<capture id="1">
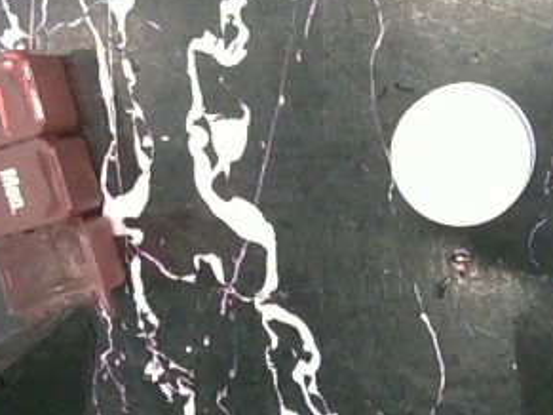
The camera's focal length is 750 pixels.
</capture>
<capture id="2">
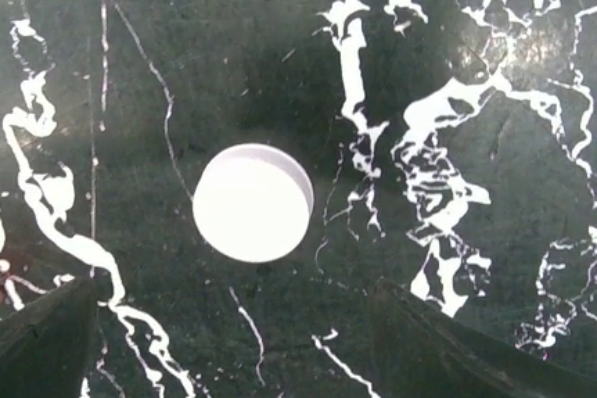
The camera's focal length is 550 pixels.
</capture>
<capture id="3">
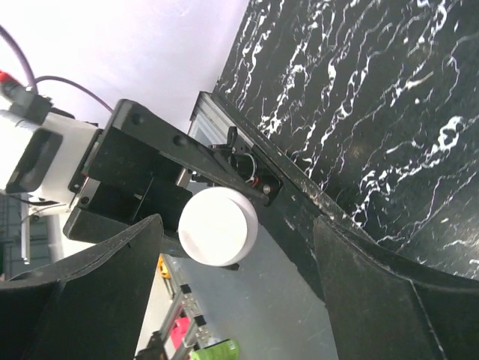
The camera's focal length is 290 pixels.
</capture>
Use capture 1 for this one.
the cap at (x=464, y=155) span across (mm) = 40
